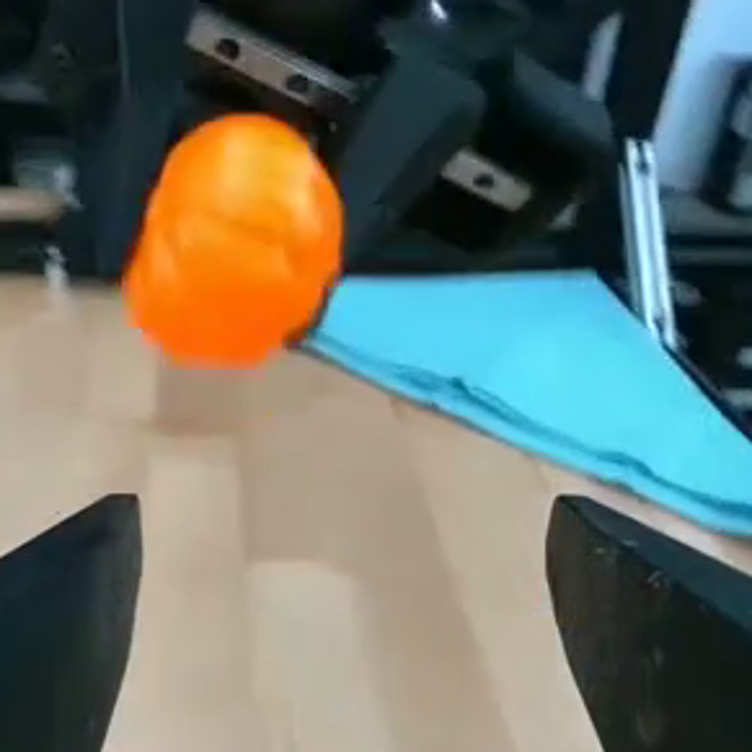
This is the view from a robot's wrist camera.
Prompt: The orange pumpkin less wide than 6.7 centimeters?
Response: Yes

